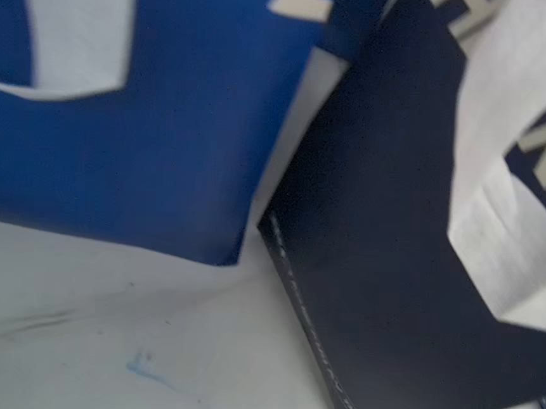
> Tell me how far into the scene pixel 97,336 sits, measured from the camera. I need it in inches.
8.1 inches
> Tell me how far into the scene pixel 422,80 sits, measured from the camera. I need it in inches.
4.4 inches
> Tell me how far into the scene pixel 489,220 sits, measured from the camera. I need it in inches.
3.7 inches
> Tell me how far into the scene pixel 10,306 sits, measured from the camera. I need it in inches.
8.0 inches
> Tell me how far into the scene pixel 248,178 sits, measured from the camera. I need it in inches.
5.9 inches
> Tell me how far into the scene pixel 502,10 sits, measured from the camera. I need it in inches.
3.5 inches
